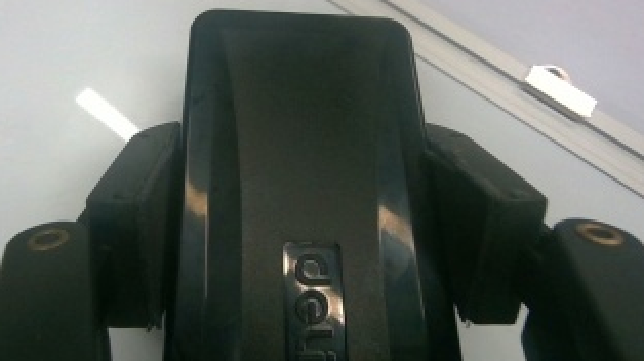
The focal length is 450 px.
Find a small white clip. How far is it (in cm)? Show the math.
Pixel: (558, 89)
Opposite edges: (530, 68), (591, 109)
Size in pixels = √((591 − 530)² + (109 − 68)²) = 73 px
Physical size ≈ 2.0 cm
Distance from the camera = focal length × physical size / size in pixels = 450 × 2.0 / 73 = 12.3 cm
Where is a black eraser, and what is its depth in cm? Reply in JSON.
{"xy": [298, 99], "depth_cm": 8.9}
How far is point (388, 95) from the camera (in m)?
0.090
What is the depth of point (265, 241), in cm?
7.7
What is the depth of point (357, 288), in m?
0.074
